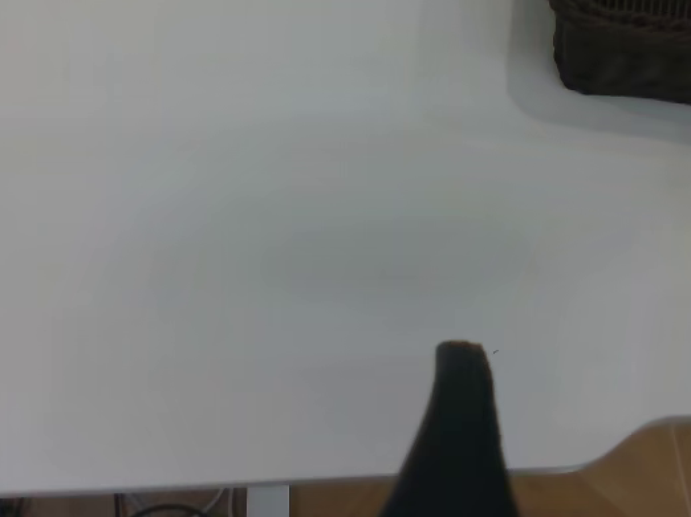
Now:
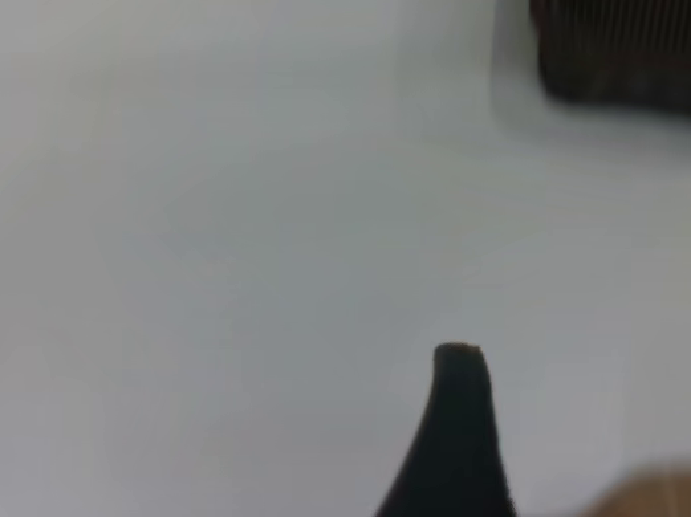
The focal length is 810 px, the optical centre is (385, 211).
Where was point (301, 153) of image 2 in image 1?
[324, 135]
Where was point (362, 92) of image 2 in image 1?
[384, 80]
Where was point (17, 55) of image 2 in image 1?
[55, 43]
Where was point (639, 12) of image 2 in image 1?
[652, 7]
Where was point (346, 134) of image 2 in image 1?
[368, 119]
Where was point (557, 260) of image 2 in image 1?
[573, 238]
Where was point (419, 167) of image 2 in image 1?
[438, 150]
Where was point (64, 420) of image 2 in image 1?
[89, 383]
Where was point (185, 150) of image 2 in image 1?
[212, 131]
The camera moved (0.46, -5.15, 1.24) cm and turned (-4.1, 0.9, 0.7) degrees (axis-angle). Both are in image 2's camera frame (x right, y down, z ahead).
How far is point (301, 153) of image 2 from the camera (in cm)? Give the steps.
Match in image 1: (324, 135)
Lens distortion: small
Without the rotation = (324, 135) rotated by (4.1, -0.9, -0.7) degrees = (309, 77)
Parallax in y = 77 - 153 = -76 px
Pixels from centre = 77 - 211 = -134 px
Depth = (focal length · move down - pixels from centre · move ahead) / parallax = (810 · (-5.15) - (-134) · 1.24) / (-76) = (-4171.5 - (-166.16)) / (-76) = -4005.34 / (-76) = 52.7 cm
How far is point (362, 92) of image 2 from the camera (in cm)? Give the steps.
Match in image 1: (384, 80)
Lens distortion: small
Without the rotation = (384, 80) rotated by (4.1, -0.9, -0.7) degrees = (369, 20)
Parallax in y = 20 - 92 = -72 px
Pixels from centre = 20 - 211 = -191 px
Depth = (focal length · move down - pixels from centre · move ahead) / parallax = (810 · (-5.15) - (-191) · 1.24) / (-72) = (-4171.5 - (-236.84)) / (-72) = -3934.66 / (-72) = 54.6 cm
